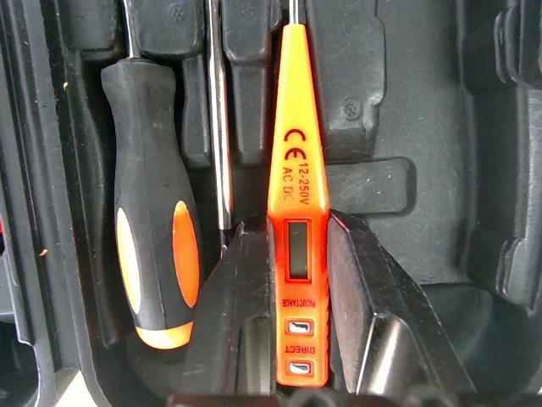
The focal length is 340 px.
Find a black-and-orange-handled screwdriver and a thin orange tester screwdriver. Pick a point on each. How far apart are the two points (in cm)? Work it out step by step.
Black-and-orange-handled screwdriver: at (157, 226), depth ≈ 8.8 cm
Thin orange tester screwdriver: at (298, 199), depth ≈ 9.1 cm
Gap in the image plane ≈ 3.8 cm
Depth gap = 9.1 - 8.8 = 0.3 cm
Distance = √(gap in the image plane² + depth gap²) = √(3.8² + 0.3²) = 3.8 cm
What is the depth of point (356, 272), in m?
0.068
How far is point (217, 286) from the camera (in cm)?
6.6
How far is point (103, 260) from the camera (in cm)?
9.6
